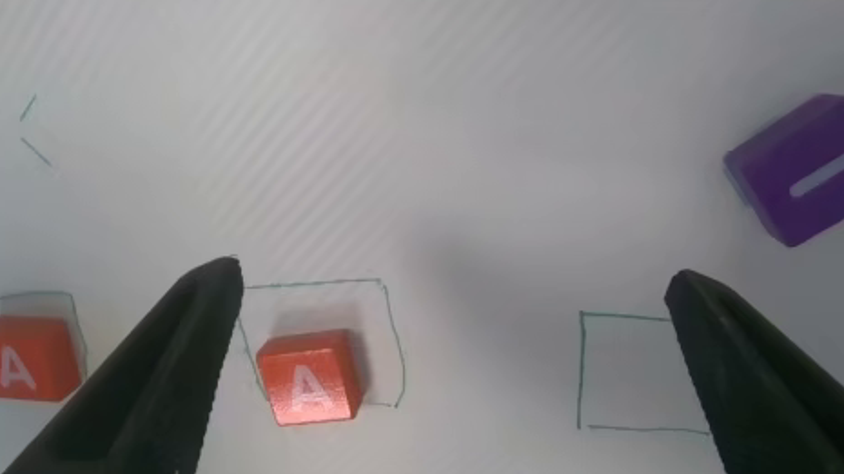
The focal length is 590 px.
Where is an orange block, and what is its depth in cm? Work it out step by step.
Location: (309, 375)
Edges: (263, 384), (357, 372)
Span in the image = √((357 − 263)² + (384 − 372)²) = 95 px
Real span ≈ 3.3 cm
Depth = focal length × real span ÷ span in the image = 590 × 3.3 ÷ 95 = 20.5 cm
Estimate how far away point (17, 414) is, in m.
0.249
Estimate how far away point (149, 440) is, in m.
0.083
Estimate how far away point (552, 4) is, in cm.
16.4
